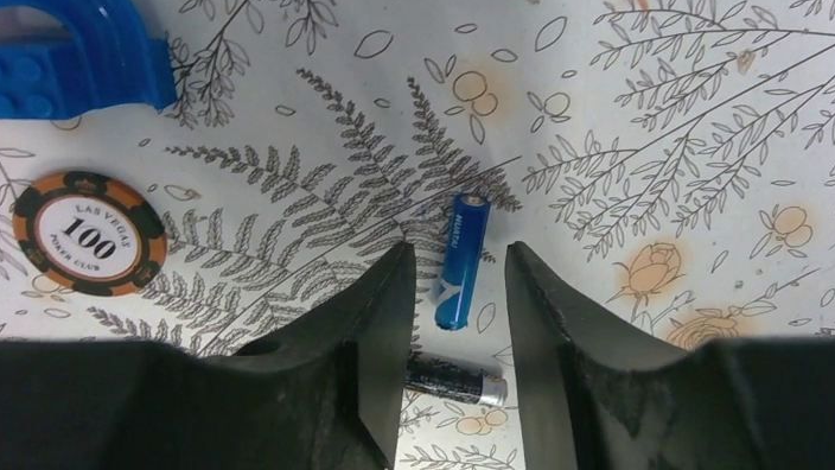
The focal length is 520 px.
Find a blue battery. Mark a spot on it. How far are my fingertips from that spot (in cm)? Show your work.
Where the fingertips would meet: pixel (459, 254), depth ≈ 14.9 cm
Blue battery: pixel (470, 214), depth ≈ 14.4 cm
Forward = object depth - fingertip depth = 14.4 - 14.9 = -0.5 cm
Right of the fingertips ≈ 0.3 cm
Down from the fingertips ≈ -1.2 cm
Straight-line distance = √(forward² + right² + down²) = √((-0.5)² + 0.3² + (-1.2)²) = 1.3 cm
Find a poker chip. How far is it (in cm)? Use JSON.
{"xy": [89, 229], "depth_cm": 14.4}
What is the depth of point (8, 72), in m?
0.109
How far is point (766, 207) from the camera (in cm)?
15.7
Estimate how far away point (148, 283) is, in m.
0.154
